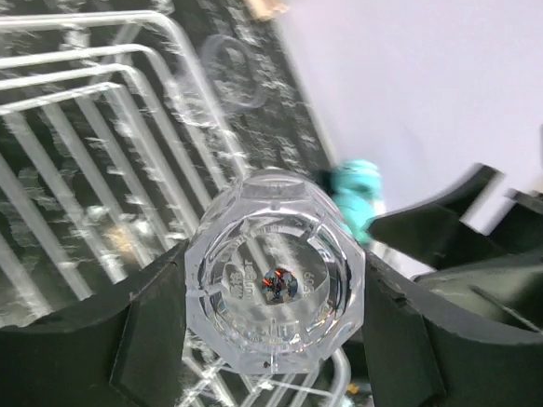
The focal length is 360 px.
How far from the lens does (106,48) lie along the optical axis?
0.40m

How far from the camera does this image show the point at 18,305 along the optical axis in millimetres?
285

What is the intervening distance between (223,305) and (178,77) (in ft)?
1.31

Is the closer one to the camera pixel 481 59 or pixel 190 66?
pixel 190 66

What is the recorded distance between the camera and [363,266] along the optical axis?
12.7 cm

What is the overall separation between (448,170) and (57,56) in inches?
25.03

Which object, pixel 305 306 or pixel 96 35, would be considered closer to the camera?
pixel 305 306

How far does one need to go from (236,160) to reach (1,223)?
11.11 inches

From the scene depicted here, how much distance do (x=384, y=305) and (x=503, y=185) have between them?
657 millimetres

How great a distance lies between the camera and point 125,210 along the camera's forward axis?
36.9cm

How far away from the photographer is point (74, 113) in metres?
0.35

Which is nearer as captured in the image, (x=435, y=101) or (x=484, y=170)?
(x=484, y=170)

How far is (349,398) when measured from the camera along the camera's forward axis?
0.57 meters

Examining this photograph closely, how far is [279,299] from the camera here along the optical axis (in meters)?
0.13

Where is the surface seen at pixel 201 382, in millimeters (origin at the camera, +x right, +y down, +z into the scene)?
(-75, 192, 387)

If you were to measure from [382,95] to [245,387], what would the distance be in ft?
1.82

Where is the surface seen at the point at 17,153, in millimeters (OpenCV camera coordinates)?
(-214, -42, 309)

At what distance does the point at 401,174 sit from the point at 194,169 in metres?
0.45

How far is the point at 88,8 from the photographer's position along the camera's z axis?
391 millimetres

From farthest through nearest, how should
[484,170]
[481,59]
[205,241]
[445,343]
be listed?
1. [481,59]
2. [484,170]
3. [205,241]
4. [445,343]

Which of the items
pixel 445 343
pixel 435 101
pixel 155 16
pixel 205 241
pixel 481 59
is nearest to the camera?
pixel 445 343

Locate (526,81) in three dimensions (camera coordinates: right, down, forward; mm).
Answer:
(405, -194, 561)

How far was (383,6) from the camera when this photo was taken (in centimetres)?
62.8
